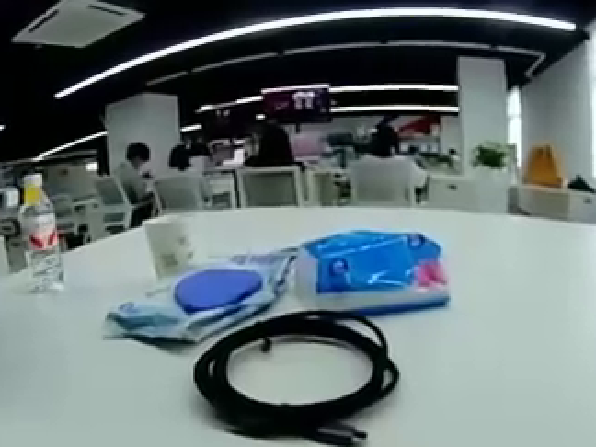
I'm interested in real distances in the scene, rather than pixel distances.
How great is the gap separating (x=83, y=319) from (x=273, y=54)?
4857 mm

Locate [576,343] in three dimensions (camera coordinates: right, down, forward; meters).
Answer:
(0.237, 0.084, 0.256)

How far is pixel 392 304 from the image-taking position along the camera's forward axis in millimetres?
343

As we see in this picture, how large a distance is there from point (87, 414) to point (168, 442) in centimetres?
7.1

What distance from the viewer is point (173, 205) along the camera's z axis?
11.424ft

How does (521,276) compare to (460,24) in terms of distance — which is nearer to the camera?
(521,276)

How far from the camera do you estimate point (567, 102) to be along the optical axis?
3418mm

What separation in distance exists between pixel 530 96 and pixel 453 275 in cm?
516.7

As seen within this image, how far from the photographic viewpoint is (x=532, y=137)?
14.048 feet

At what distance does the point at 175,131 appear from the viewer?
17.096 ft

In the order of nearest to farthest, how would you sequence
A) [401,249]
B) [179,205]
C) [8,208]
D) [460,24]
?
[401,249] → [8,208] → [179,205] → [460,24]

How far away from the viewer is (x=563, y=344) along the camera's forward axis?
25.5cm

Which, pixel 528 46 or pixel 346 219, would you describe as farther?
pixel 528 46

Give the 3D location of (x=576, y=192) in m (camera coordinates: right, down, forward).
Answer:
(2.223, -0.396, 2.561)

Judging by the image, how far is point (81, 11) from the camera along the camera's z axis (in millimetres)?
2833

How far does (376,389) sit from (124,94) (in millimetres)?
5707

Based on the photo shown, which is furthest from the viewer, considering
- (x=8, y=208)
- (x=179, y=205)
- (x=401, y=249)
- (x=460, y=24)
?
(x=460, y=24)

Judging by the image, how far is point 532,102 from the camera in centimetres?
425.8

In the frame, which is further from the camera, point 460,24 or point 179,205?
point 460,24

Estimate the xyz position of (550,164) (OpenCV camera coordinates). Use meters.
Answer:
(2.526, -0.747, 3.331)

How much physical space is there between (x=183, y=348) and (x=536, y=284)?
39.8cm

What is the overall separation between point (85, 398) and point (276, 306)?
0.204 m

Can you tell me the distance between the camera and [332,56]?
510.6 centimetres
